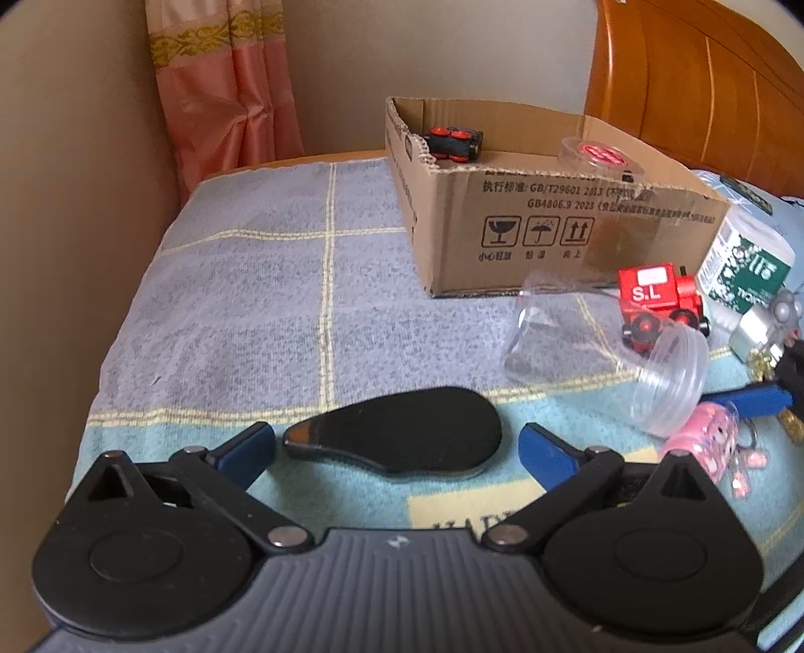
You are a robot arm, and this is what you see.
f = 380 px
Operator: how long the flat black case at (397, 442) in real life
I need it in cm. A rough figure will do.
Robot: 9 centimetres
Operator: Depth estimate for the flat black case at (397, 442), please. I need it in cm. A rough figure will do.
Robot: 14 centimetres
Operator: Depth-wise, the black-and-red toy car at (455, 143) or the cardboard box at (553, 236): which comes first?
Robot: the cardboard box
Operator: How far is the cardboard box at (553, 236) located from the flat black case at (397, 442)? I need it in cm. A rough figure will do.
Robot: 14 centimetres
